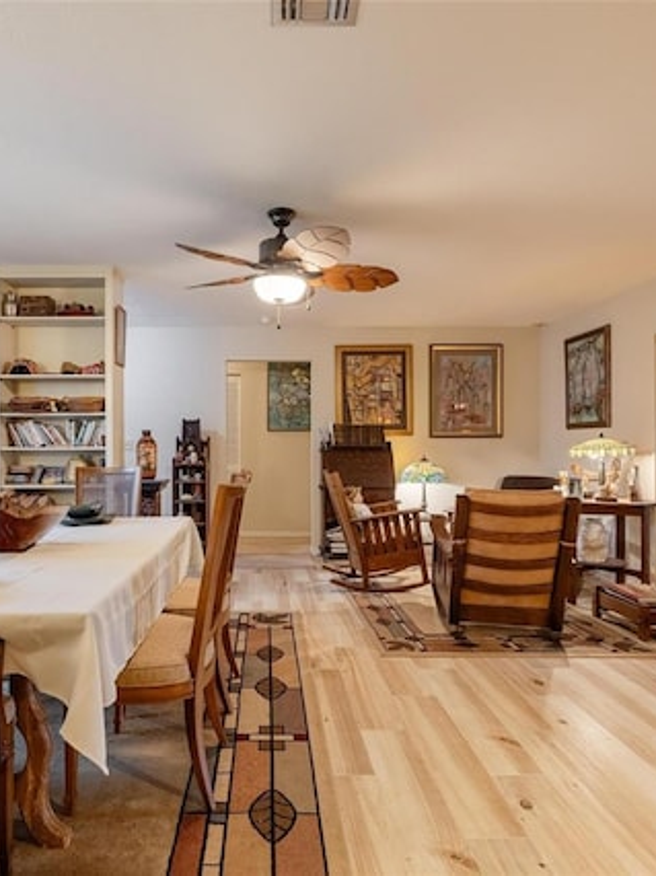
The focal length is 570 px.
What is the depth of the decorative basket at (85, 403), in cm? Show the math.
Endpoints: (59, 404), (106, 404)
Actual size ≈ 34.8 cm
Size in pixels = 106 - 59 = 47 px
Depth = focal length · actual size / size in pixels = 570 · 34.8 / 47 = 422.0 cm
